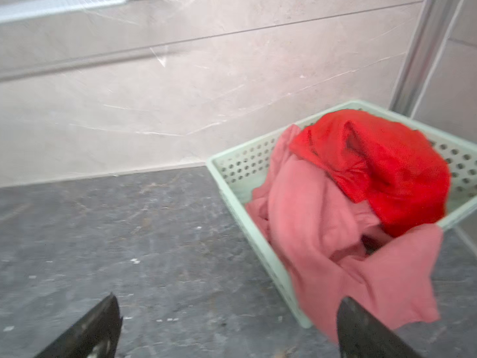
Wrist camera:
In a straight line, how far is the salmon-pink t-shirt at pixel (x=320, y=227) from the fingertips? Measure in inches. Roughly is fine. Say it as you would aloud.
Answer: seven inches
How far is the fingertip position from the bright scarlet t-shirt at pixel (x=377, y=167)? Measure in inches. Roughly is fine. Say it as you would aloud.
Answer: eleven inches
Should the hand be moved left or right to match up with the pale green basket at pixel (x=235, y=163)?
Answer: right
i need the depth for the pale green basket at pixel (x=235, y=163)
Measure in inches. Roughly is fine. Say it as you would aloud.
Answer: fifteen inches
